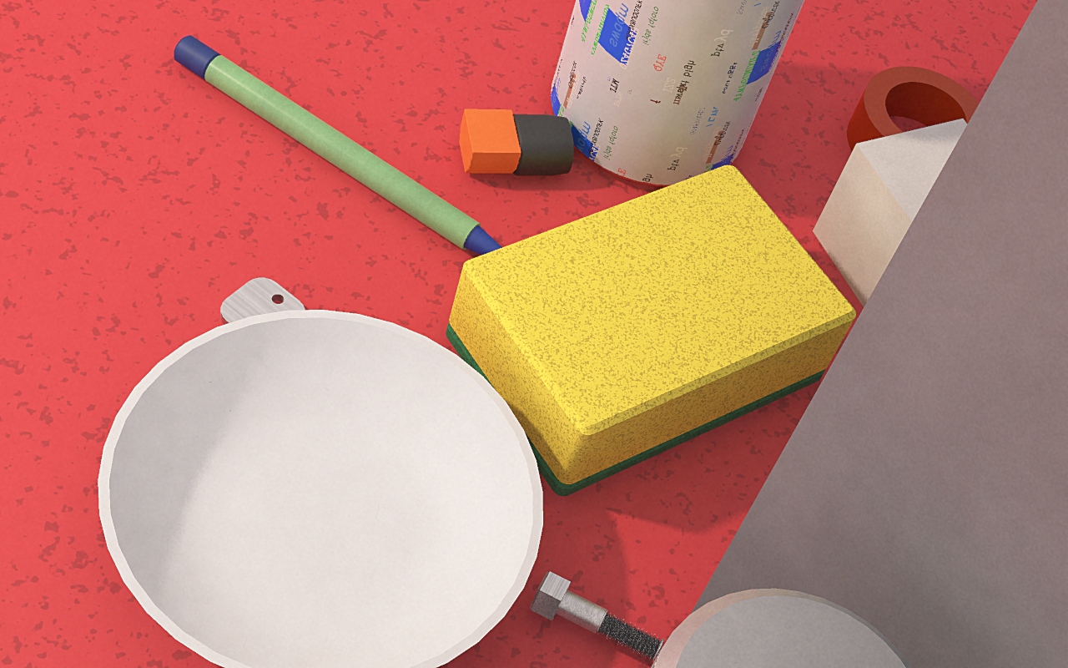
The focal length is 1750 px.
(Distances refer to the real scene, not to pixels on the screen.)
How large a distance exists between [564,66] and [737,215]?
0.295 ft

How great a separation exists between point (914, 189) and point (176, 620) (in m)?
0.283

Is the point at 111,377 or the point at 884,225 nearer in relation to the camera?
the point at 111,377

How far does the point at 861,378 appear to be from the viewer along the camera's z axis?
0.401 m

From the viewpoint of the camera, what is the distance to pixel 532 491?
0.510m

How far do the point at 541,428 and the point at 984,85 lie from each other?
0.275 metres

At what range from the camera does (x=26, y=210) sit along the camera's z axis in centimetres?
56.9

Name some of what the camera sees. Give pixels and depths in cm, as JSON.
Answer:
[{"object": "sponge", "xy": [647, 325], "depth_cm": 54.2}, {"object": "bowl", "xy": [320, 495], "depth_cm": 52.2}]

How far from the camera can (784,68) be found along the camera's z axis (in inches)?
26.89

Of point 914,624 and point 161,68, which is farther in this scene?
point 161,68

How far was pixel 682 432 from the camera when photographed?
21.90 inches

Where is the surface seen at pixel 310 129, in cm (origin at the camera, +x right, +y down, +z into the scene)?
(-7.7, -7.0, 60.1)

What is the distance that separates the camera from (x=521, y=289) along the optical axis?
0.541 m

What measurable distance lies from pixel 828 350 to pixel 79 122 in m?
0.264

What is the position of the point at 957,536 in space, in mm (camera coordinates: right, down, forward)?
(96, 46, 396)

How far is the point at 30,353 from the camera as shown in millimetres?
536

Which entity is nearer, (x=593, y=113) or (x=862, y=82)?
(x=593, y=113)

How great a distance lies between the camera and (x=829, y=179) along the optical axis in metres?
0.651
